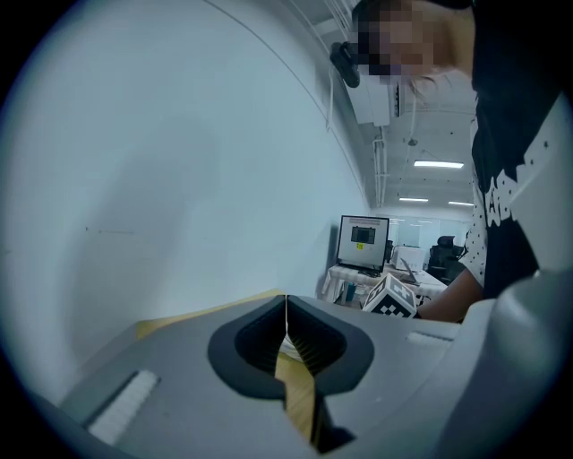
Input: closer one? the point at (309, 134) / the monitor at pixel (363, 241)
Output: the point at (309, 134)
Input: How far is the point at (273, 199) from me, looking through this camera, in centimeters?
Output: 62.9 cm
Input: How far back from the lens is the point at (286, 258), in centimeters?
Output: 75.3 cm
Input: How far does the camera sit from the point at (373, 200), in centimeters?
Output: 488.1 cm
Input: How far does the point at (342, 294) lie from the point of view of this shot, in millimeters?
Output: 2053 mm
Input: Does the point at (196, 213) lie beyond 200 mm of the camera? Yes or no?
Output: yes
